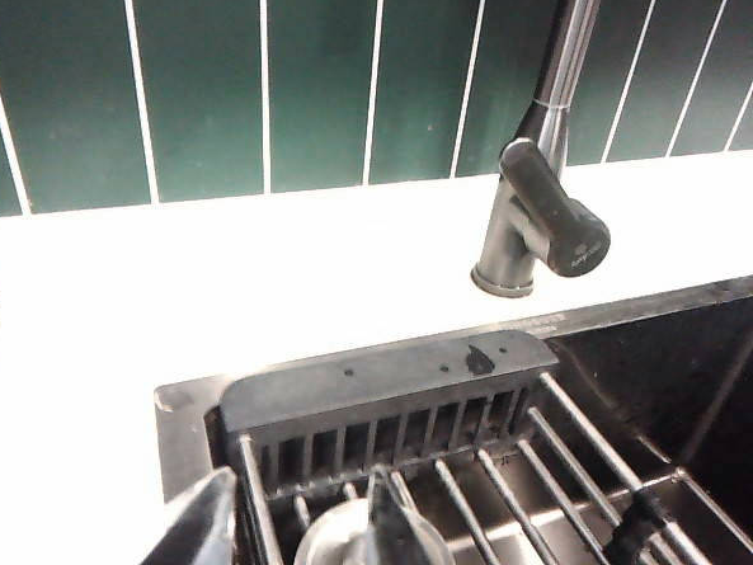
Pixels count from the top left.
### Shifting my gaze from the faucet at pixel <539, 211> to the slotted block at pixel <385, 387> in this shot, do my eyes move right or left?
left

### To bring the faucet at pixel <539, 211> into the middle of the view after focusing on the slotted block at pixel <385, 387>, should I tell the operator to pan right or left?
right

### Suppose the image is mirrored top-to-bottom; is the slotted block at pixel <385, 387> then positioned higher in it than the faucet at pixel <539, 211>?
yes

